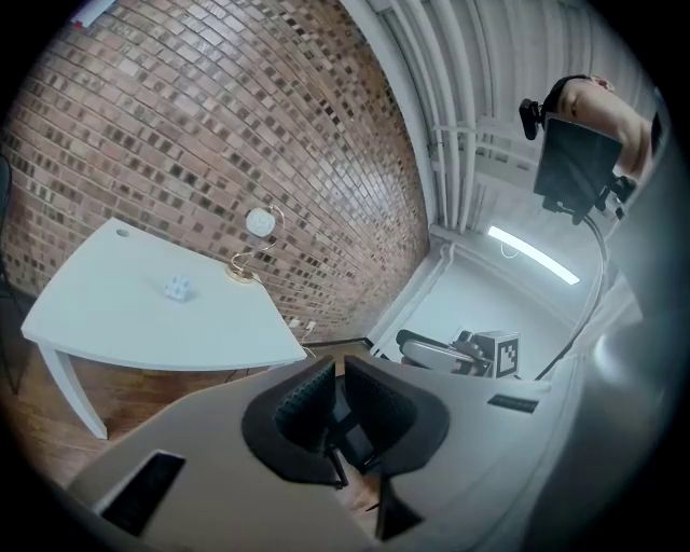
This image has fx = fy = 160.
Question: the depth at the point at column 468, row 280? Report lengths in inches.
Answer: Somewhere near 104.2 inches.

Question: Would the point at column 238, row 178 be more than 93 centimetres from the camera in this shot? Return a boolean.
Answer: false

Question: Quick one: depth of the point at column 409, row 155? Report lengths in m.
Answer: 1.299 metres, roughly.

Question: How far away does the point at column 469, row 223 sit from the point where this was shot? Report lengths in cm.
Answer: That's 246.9 centimetres.

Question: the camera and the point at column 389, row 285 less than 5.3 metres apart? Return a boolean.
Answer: true

